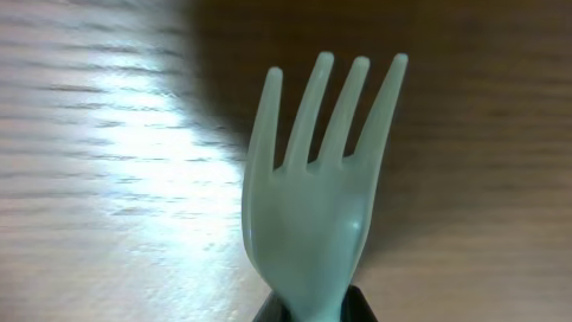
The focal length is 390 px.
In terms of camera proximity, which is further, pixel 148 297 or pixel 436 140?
pixel 148 297

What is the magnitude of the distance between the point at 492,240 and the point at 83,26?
106mm

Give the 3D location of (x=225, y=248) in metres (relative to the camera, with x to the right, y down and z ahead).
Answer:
(-0.016, 0.023, 0.101)

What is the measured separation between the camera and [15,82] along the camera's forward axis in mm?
75

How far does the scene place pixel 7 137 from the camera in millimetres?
82

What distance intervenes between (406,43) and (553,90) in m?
0.033

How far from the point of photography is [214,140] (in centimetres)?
8.2

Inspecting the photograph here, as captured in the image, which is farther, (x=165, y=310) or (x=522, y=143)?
(x=165, y=310)

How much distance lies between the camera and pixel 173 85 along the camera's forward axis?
0.075 m

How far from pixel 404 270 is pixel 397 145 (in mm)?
44

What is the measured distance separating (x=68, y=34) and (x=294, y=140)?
0.044 m

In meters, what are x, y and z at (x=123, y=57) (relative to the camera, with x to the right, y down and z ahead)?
(-0.029, -0.019, 0.072)

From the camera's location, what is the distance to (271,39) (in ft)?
0.230

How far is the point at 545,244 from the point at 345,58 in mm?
80

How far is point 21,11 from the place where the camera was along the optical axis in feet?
0.223

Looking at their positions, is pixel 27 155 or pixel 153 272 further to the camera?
pixel 153 272

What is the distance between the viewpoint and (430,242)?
100mm

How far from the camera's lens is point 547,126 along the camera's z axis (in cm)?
8.0

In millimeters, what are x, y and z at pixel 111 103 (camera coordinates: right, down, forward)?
(-34, -11, 78)

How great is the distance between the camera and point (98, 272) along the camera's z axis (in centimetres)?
10.7

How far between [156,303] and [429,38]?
0.103m
